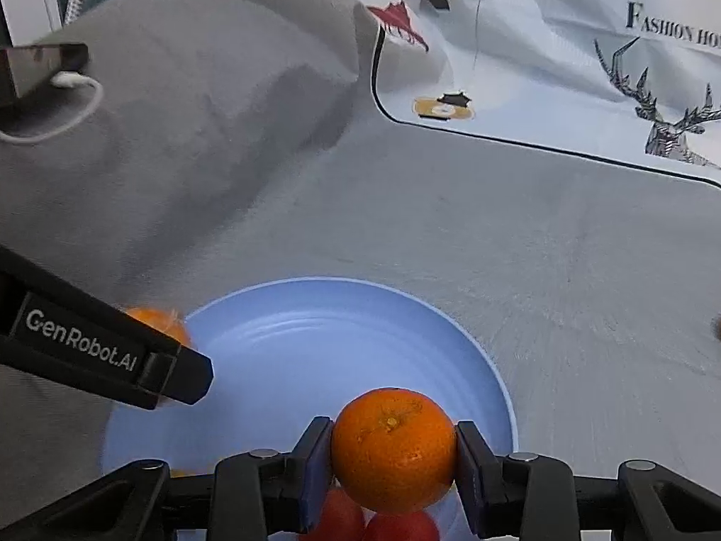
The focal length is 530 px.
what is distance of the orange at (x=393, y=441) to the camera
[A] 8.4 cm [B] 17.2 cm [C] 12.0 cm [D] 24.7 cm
C
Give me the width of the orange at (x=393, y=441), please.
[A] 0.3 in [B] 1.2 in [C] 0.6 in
B
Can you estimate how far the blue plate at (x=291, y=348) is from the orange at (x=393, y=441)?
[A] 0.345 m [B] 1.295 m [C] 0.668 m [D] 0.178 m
D
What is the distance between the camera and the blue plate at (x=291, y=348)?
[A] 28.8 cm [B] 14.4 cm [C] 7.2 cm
A
